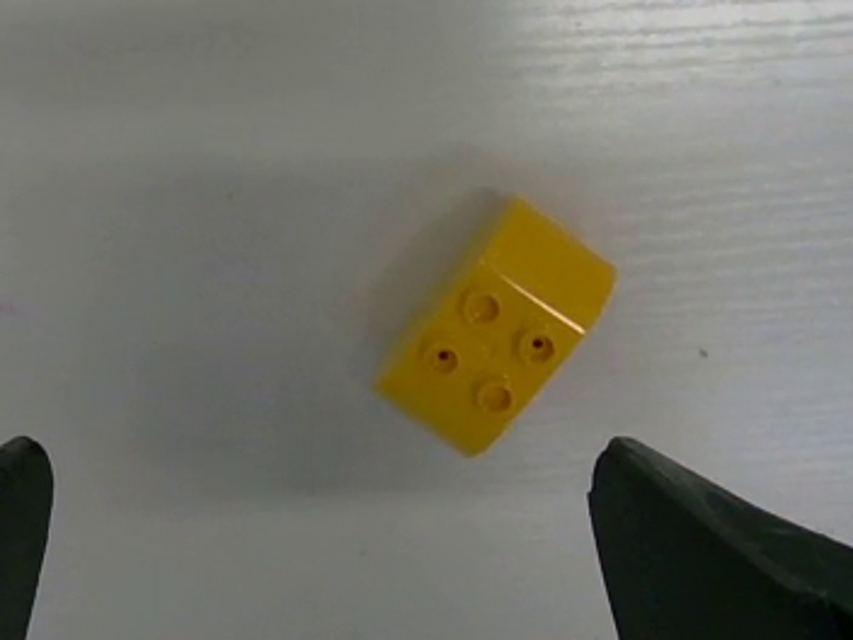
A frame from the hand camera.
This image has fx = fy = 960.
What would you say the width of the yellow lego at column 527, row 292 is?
Approximately 3.2 centimetres.
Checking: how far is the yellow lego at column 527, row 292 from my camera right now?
Approximately 22.2 centimetres.
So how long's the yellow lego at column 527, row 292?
Approximately 5.7 centimetres.
